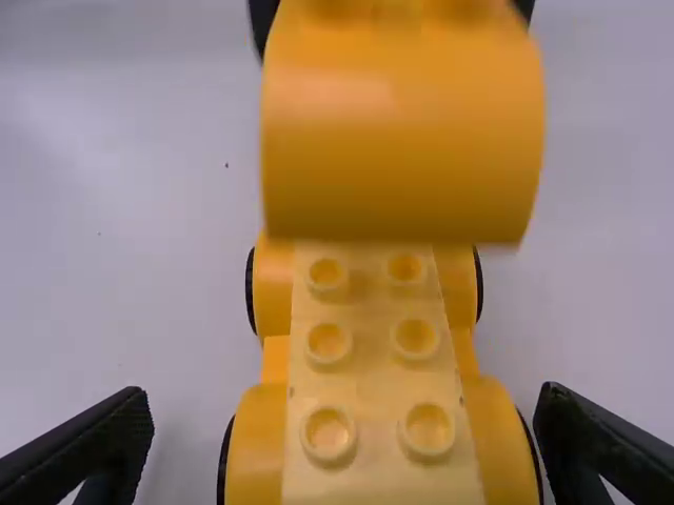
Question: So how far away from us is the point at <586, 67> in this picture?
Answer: 8.5 in

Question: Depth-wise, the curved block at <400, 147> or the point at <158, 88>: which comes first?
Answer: The curved block at <400, 147>

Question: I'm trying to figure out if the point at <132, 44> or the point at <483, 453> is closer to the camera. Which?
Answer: The point at <483, 453>

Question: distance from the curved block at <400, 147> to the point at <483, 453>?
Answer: 2.1 in

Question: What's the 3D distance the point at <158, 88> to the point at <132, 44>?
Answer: 2.6 in

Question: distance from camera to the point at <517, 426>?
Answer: 2.9 in

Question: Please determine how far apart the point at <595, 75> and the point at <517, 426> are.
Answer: 8.4 in

